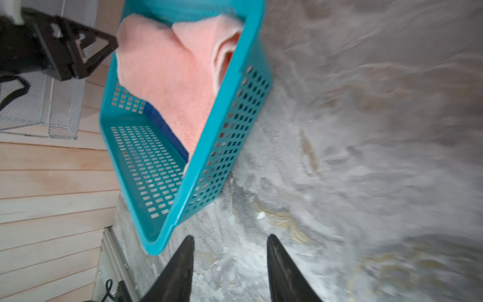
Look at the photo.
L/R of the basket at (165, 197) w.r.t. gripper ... left
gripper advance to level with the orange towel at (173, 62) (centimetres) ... 26.8
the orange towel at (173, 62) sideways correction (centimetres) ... left by 9.6
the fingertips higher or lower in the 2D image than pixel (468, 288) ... higher
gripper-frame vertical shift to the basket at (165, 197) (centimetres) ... down by 8.3
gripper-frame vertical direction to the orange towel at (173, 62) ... up
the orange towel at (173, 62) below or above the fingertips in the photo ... above
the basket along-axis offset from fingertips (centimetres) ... 12.9
